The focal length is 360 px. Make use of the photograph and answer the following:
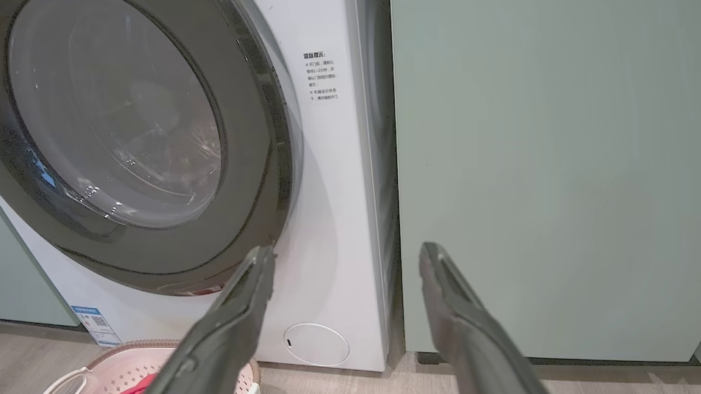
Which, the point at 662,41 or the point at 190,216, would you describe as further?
the point at 190,216

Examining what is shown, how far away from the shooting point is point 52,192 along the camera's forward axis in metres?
0.50

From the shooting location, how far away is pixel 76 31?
40.9 cm

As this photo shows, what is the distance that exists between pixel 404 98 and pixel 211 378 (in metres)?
0.35

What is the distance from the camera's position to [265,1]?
0.34 meters

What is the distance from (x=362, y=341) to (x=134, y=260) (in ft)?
1.20

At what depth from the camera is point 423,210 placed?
1.437 ft

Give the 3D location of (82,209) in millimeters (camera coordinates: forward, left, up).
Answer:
(510, 393, -19)

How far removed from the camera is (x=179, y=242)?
0.49 metres

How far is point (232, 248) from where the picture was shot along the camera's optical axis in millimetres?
457

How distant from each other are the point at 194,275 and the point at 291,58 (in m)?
0.32

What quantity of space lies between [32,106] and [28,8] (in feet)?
0.45

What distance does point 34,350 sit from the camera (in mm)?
785

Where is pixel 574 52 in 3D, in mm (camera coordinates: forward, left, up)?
(330, -207, 133)

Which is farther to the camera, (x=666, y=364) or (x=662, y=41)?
(x=666, y=364)

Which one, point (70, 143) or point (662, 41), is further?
point (70, 143)

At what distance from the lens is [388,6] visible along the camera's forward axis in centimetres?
35.1

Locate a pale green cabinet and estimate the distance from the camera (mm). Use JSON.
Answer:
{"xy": [594, 137], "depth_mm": 367}
